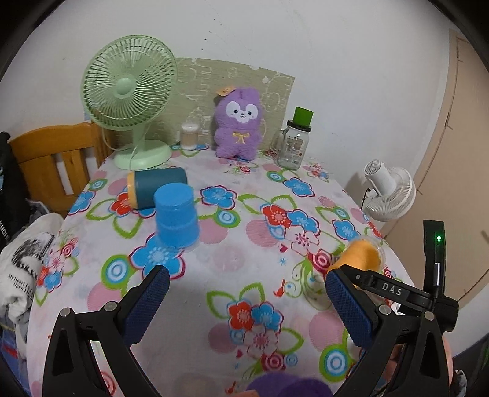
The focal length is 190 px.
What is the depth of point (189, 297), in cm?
21.0
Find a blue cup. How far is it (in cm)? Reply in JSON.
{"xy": [176, 220], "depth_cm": 23.0}
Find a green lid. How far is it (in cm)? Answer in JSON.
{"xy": [303, 117], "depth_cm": 45.4}
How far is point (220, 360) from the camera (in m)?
0.157
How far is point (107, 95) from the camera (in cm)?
23.5
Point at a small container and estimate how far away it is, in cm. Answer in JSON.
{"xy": [189, 136], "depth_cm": 50.9}
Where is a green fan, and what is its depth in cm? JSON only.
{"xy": [130, 101], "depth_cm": 27.0}
